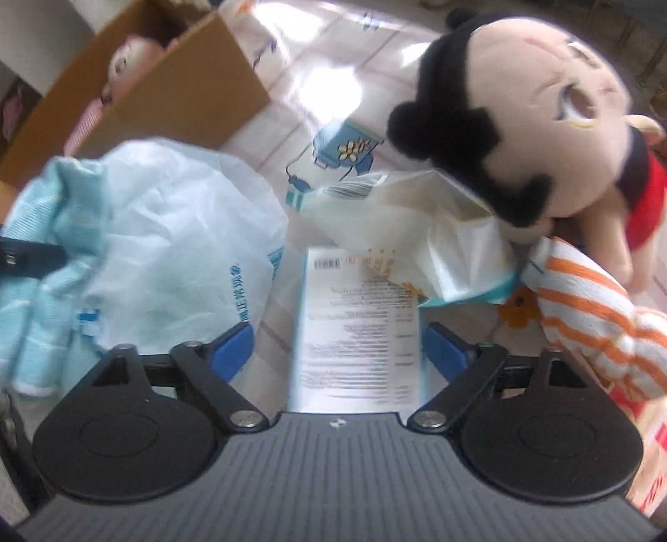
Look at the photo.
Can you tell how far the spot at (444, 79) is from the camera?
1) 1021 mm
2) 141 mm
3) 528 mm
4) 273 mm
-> 2)
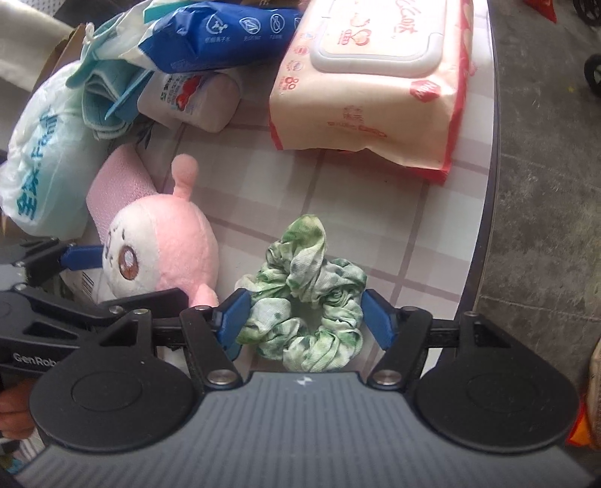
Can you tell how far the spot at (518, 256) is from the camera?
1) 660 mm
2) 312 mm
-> 1)
